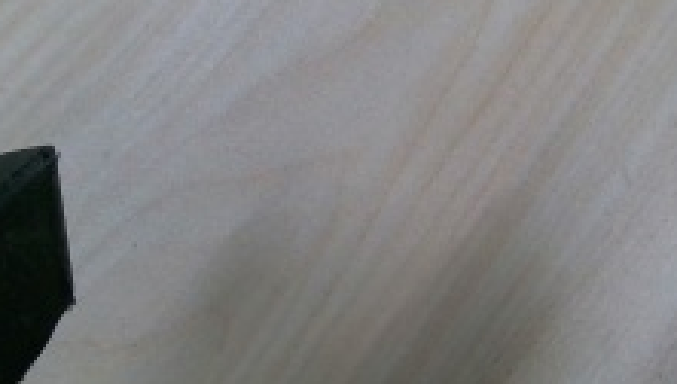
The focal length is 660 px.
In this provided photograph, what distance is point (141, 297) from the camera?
0.132 m

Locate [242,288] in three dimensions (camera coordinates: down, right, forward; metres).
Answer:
(0.019, -0.019, 0.132)

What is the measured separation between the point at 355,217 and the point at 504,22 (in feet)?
0.169

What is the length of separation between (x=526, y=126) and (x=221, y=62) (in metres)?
0.064

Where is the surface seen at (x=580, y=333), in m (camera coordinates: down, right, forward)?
(0.028, 0.047, 0.130)

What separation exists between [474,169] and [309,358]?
0.163 ft

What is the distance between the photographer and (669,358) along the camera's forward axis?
0.129 m

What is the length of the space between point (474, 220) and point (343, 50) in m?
0.044

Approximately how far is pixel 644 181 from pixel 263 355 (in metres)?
0.084

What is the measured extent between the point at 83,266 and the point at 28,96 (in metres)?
0.038

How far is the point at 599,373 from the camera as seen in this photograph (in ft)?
0.422

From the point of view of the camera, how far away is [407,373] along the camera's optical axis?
12.9 centimetres

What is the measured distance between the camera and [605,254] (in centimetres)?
13.1

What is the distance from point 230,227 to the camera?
0.133 metres

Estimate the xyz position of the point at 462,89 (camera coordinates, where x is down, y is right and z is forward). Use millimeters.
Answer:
(-21, 25, 136)

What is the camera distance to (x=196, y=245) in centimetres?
13.3

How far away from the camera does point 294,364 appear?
13.0 cm

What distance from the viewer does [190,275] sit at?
132 mm
